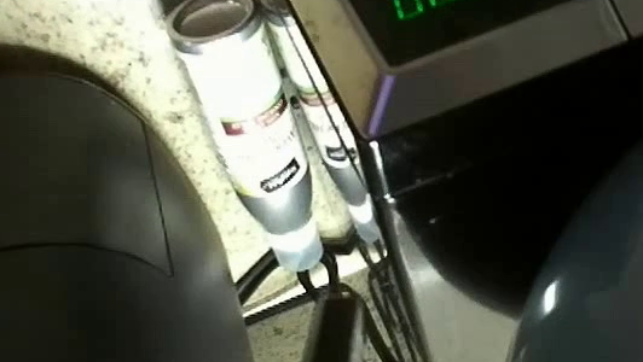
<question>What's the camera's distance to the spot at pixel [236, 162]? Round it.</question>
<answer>0.57 metres</answer>
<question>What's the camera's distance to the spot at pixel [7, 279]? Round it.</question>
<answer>0.41 metres</answer>
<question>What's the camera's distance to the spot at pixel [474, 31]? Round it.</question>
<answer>0.28 metres</answer>
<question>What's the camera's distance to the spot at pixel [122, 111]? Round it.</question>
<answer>0.54 metres</answer>
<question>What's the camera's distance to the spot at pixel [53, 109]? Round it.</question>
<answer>0.50 metres</answer>
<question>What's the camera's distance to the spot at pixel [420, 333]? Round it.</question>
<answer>0.33 metres</answer>
